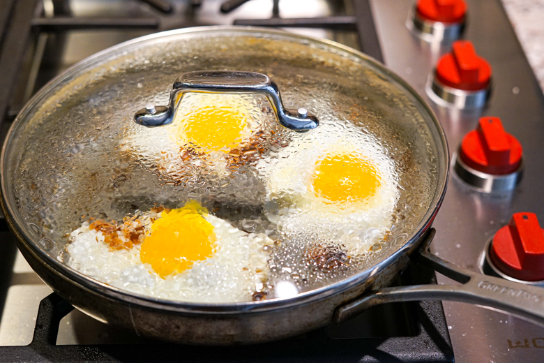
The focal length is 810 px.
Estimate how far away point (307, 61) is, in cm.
59.4
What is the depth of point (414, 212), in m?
0.492
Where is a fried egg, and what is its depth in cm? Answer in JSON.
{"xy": [174, 256], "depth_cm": 47.0}
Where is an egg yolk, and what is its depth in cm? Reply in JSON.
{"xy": [178, 240], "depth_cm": 47.5}
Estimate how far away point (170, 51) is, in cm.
60.0
